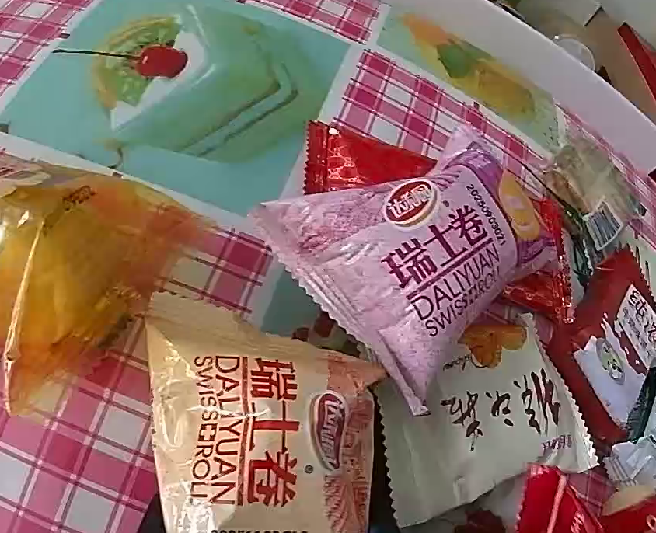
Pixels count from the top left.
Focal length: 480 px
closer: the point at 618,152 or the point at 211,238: point at 211,238
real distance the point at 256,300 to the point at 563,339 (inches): 4.7
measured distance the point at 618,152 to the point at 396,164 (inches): 7.9
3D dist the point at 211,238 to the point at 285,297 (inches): 1.2
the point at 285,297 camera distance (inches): 6.0
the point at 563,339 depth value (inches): 6.8
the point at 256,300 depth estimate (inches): 5.8
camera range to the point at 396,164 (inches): 7.3
